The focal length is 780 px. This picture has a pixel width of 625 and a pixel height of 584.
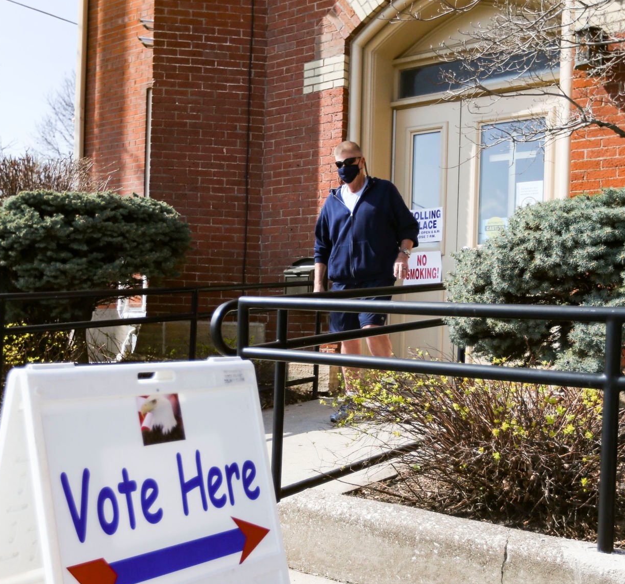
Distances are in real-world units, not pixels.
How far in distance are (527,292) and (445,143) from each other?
140 inches

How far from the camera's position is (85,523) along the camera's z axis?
6.61 feet

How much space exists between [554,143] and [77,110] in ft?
20.7

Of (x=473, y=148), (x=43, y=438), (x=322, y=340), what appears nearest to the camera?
(x=43, y=438)

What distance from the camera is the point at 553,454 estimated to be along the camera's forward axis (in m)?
3.20

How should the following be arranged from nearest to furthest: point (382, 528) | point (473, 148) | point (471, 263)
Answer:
point (382, 528) < point (471, 263) < point (473, 148)

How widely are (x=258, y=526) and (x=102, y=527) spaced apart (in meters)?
0.55

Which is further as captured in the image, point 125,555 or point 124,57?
point 124,57

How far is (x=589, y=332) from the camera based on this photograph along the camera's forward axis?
3968 millimetres

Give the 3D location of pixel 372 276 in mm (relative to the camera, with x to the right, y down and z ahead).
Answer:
(414, -107, 5416)

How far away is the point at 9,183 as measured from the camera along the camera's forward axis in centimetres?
826

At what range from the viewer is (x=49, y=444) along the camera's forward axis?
78.9 inches

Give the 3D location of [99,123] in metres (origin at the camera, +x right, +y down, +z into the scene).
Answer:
(-2.67, -2.12, 9.80)

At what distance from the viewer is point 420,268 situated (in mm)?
6031

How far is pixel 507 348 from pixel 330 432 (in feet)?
4.32

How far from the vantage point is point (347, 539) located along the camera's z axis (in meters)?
3.11

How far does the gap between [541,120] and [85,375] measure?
474 cm

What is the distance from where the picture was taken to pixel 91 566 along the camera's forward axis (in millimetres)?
1996

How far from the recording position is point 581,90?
611 centimetres

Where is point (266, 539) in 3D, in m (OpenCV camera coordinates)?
(-0.15, 0.78, 2.43)

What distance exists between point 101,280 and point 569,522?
466cm

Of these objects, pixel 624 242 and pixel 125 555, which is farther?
pixel 624 242

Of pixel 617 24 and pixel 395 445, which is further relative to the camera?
pixel 617 24
